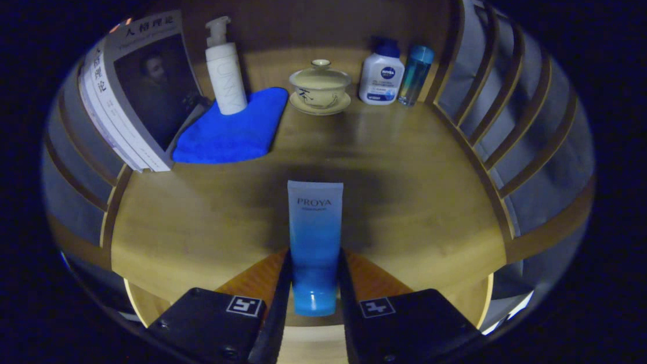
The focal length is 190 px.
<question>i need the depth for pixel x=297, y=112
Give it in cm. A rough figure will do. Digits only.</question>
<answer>25</answer>
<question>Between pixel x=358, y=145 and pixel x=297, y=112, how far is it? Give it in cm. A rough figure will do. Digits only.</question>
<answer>11</answer>
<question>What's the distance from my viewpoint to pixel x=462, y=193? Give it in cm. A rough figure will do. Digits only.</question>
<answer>18</answer>
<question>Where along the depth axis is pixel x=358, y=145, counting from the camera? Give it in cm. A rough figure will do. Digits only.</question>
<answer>21</answer>
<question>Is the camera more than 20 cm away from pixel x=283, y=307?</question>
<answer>No</answer>
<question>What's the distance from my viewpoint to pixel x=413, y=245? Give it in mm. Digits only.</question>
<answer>144</answer>
